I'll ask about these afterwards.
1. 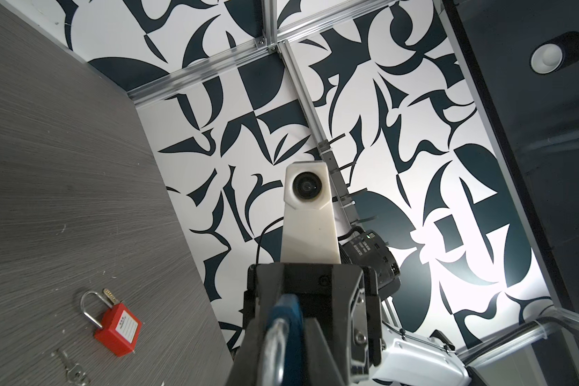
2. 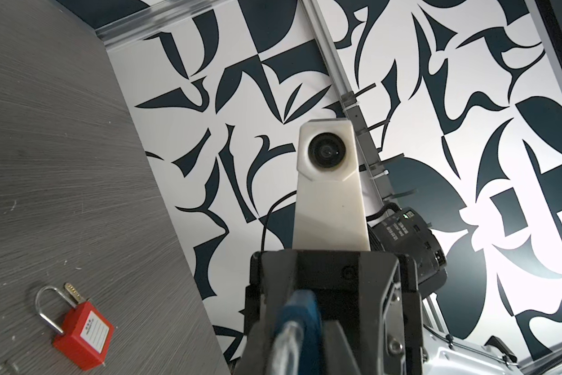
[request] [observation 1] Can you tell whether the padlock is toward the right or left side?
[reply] left
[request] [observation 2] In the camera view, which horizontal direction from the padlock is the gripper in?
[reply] right
